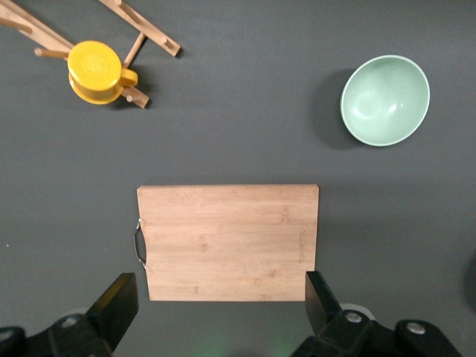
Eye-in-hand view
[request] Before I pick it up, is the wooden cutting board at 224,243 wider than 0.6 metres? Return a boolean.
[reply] false
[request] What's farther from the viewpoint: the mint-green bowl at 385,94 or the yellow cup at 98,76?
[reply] mint-green bowl
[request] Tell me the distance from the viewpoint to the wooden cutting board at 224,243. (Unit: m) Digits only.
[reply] 0.549
